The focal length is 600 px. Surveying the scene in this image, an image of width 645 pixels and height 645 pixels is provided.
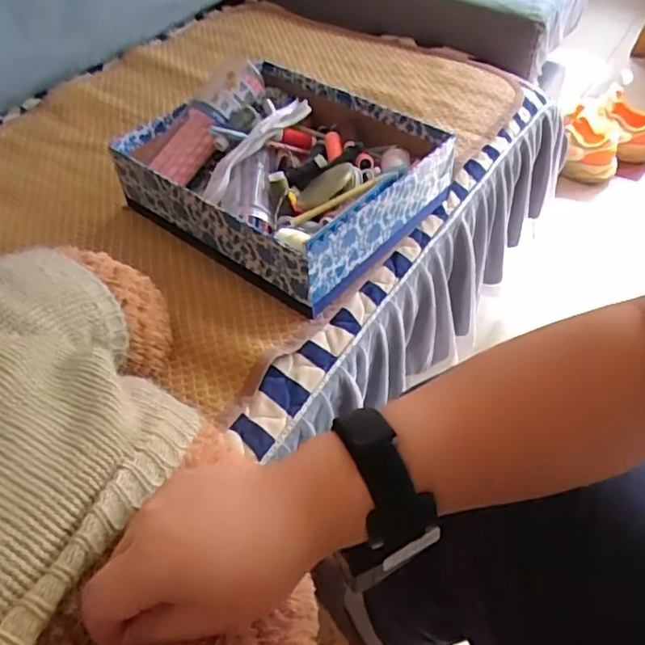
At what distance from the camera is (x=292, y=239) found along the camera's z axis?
549 mm

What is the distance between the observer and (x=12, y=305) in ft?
1.29

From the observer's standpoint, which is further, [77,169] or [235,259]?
[77,169]

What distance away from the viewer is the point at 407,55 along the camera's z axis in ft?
3.00

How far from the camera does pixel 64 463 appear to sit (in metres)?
0.32

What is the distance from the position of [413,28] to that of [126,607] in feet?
3.29

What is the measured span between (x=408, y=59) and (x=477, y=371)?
0.72 m

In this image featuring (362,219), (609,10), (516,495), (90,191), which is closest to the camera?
(516,495)

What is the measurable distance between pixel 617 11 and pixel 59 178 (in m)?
2.11

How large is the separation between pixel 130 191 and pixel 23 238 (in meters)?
0.12

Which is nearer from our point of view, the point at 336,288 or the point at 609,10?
the point at 336,288

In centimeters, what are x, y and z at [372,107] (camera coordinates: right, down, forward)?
(5.6, -24.0, 67.6)

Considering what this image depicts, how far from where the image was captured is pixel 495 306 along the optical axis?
1074 mm

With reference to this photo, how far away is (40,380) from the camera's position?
0.35 m

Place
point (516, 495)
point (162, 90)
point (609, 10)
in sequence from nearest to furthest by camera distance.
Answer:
point (516, 495) < point (162, 90) < point (609, 10)

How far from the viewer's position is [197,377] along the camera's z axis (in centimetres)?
52.9

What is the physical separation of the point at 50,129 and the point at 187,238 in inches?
12.04

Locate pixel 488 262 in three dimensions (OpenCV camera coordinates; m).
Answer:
(0.232, -0.084, 0.843)

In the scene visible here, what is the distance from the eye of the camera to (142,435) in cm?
35.3

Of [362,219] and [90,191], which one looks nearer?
[362,219]

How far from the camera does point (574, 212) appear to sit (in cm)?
141.6

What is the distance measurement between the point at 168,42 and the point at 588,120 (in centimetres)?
92.8

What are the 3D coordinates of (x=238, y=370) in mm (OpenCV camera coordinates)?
(-73, 42, 524)
